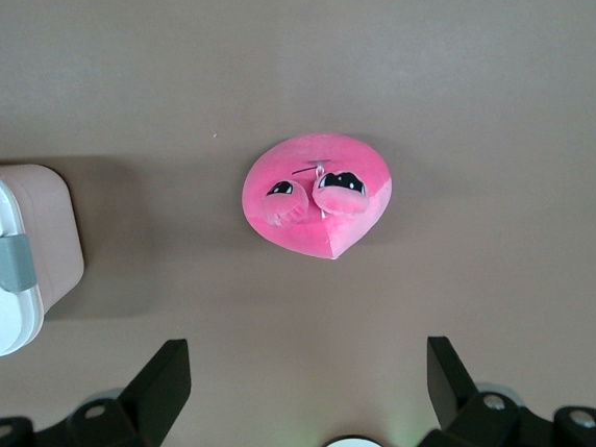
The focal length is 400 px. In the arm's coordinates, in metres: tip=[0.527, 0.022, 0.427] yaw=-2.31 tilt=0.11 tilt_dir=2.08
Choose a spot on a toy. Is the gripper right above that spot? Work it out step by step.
Toy: at (318, 191)
Where the gripper would land: (331, 204)
Offset right in the picture ≈ -0.013 m
Offset up in the picture ≈ 0.011 m
Picture right, in the arm's axes = (cos(yaw), sin(yaw)) = (cos(-2.31), sin(-2.31)) = (-0.674, -0.739)
Picture up, in the arm's axes = (-sin(yaw), cos(yaw)) = (0.739, -0.674)
Move = offset right * picture right + offset up * picture up = -0.013 * (-0.674, -0.739) + 0.011 * (0.739, -0.674) = (0.017, 0.002) m
Target = tip + move = (0.527, 0.022) + (0.017, 0.002) = (0.544, 0.024) m
Distance to move = sqrt(0.017^2 + 0.002^2) = 0.017 m
Lined up (within 0.02 m)? 0.017 < 0.02, so yes
